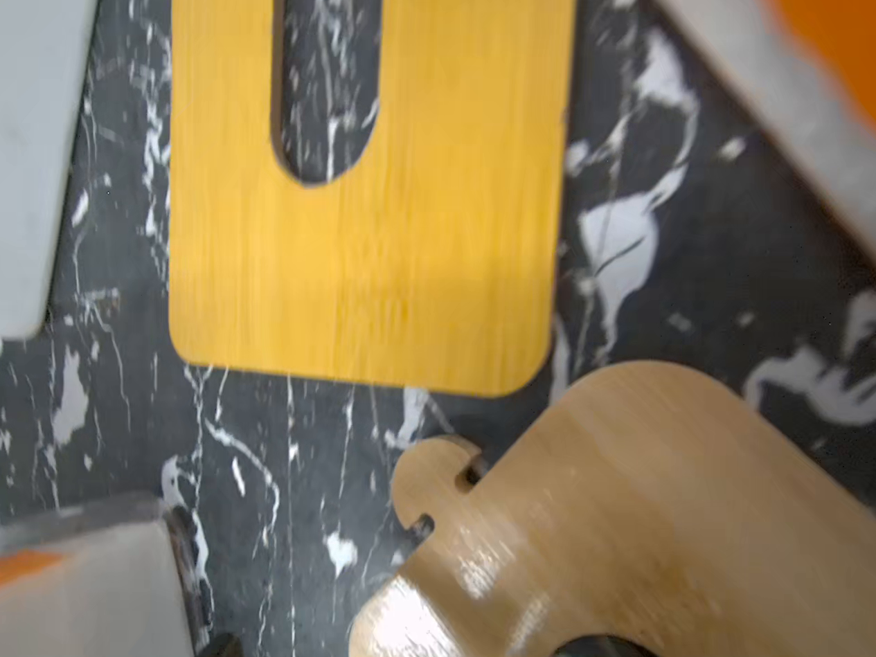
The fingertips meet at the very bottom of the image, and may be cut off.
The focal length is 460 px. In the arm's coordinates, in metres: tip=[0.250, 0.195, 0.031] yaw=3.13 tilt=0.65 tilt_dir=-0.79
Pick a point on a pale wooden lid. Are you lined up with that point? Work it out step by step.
Pale wooden lid: pixel (673, 544)
Where the gripper would land if lowered straight down: (450, 624)
Gap right in the image ≈ 0.045 m
Gap up in the image ≈ 0.024 m
Image right, in the arm's axes = (cos(yaw), sin(yaw)) = (cos(3.13), sin(3.13)) = (-1.000, 0.012)
Image up, in the arm's axes = (-sin(yaw), cos(yaw)) = (-0.012, -1.000)
Move = gap right × image right + gap up × image up = 0.045 × (-1.000, 0.012) + 0.024 × (-0.012, -1.000) = (-0.045, -0.023) m
Target = tip + move = (0.250, 0.195) + (-0.045, -0.023) = (0.205, 0.172) m
Distance to move = √((-0.045)² + (-0.023)²) = 0.051 m
Lined up (within 0.02 m)? 0.051 ≥ 0.02, so no
